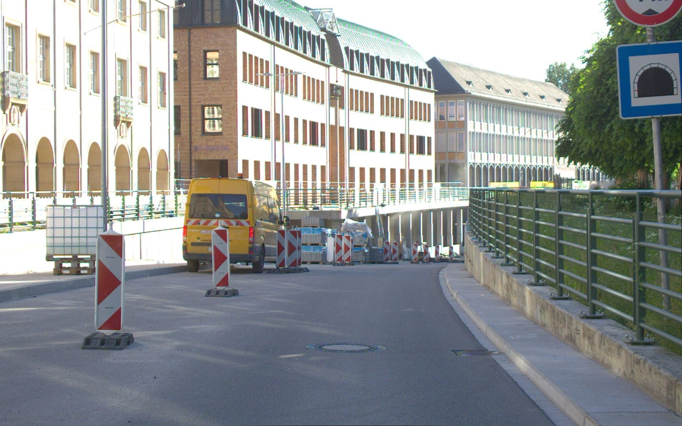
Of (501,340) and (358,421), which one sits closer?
(358,421)

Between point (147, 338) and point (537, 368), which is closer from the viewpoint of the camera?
point (537, 368)

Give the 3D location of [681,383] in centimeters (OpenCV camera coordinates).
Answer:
(230, 117, 819)

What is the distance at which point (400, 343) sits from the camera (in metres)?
13.4

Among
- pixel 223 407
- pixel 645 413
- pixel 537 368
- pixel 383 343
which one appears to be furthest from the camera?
pixel 383 343

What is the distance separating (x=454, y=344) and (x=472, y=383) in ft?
9.92

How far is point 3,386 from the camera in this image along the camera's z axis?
9.93m

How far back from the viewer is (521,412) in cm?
907

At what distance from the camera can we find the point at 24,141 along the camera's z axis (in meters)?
50.7

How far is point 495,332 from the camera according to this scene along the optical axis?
14568 millimetres

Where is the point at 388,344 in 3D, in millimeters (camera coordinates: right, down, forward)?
(552, 1493, 13487)

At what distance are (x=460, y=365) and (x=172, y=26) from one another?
202 ft

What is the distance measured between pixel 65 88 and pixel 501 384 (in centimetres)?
4662

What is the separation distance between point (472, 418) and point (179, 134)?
210 feet

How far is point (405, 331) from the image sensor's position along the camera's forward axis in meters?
15.1

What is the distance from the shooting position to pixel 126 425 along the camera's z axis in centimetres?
816

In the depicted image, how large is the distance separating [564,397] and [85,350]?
212 inches

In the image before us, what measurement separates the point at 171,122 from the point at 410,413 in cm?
6244

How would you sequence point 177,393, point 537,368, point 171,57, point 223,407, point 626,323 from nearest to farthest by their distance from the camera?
point 223,407 → point 177,393 → point 537,368 → point 626,323 → point 171,57

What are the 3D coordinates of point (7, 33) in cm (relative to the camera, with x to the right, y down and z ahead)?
(-1304, -684, 4790)

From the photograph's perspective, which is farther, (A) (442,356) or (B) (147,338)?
(B) (147,338)

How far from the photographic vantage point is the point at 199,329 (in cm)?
1492

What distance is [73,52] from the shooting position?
55.3m
